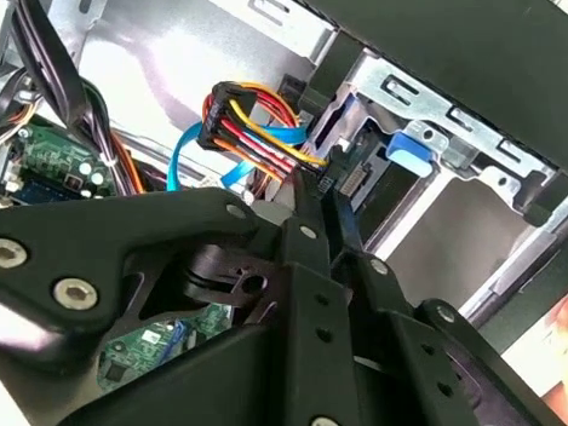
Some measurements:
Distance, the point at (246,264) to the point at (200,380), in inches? 1.6
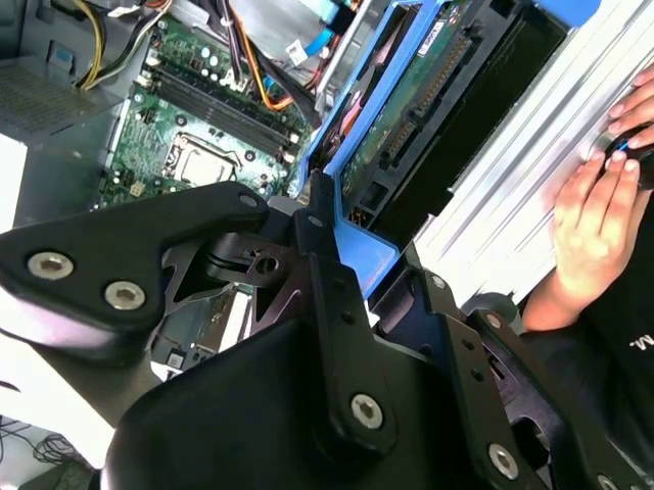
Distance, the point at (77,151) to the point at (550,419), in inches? 15.4
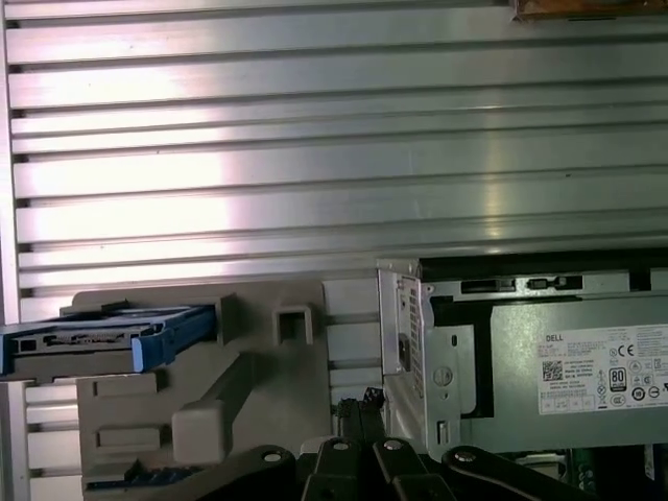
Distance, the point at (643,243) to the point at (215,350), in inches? 15.5
